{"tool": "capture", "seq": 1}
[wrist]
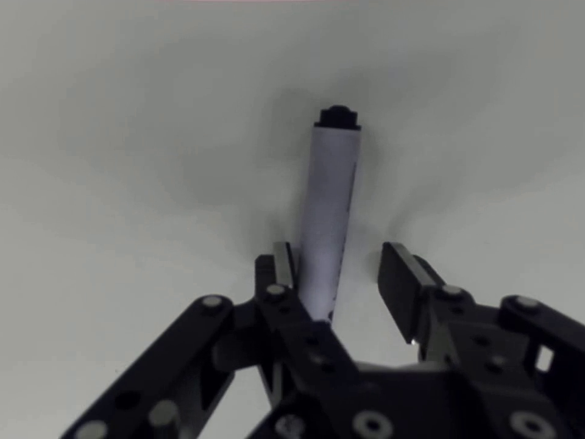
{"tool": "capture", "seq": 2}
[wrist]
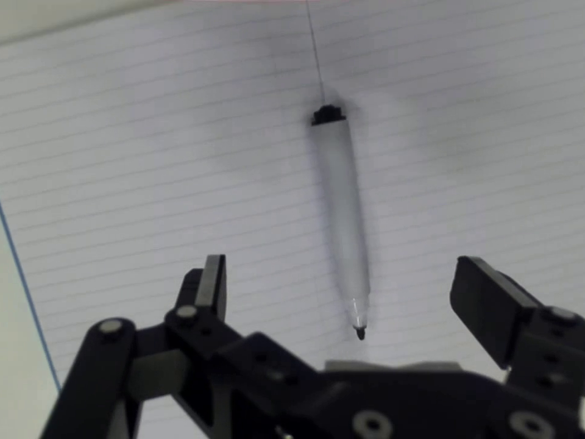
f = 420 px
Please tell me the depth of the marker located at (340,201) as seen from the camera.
22.0 centimeters
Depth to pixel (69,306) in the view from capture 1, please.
16.8 centimeters
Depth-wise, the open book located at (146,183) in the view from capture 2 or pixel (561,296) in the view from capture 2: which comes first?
the open book located at (146,183) in the view from capture 2
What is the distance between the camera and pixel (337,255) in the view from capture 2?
22.6 centimeters
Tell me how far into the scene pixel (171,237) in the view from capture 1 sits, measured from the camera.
16.5 centimeters
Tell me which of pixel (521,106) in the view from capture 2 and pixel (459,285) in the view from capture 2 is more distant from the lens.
pixel (521,106) in the view from capture 2
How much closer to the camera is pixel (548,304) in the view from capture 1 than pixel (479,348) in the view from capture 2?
6.9 centimeters
